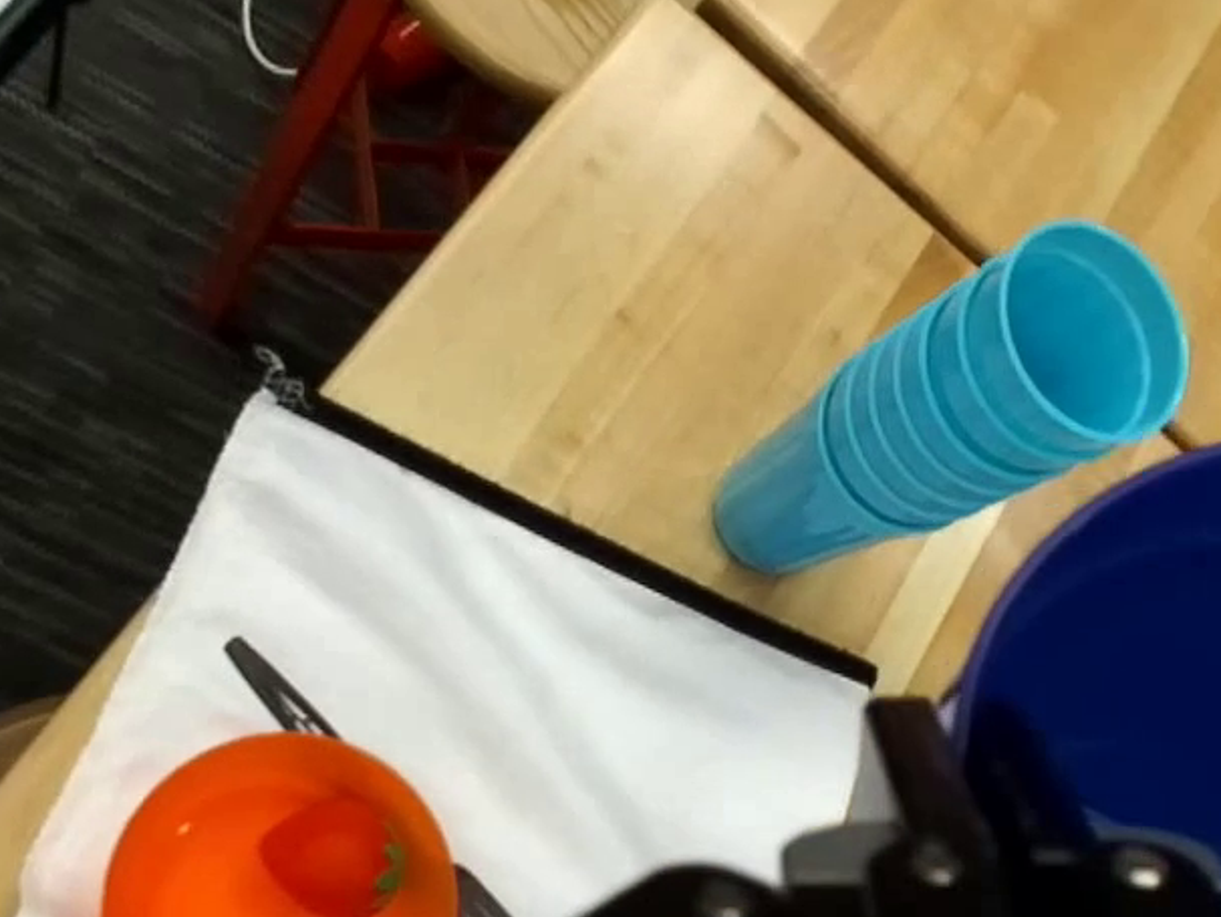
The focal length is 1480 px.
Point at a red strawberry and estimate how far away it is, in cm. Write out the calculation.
Position in the image: (329, 847)
Opposite edges: (301, 809), (373, 911)
Apparent span = √((373 - 301)² + (911 - 809)²) = 125 px
Physical span ≈ 4.5 cm
Depth = focal length × physical span / apparent span = 1480 × 4.5 / 125 = 53.3 cm
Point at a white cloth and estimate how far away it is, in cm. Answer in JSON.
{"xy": [615, 742], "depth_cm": 61.3}
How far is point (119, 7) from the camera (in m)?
1.567
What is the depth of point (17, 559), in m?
1.415
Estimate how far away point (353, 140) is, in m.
1.469
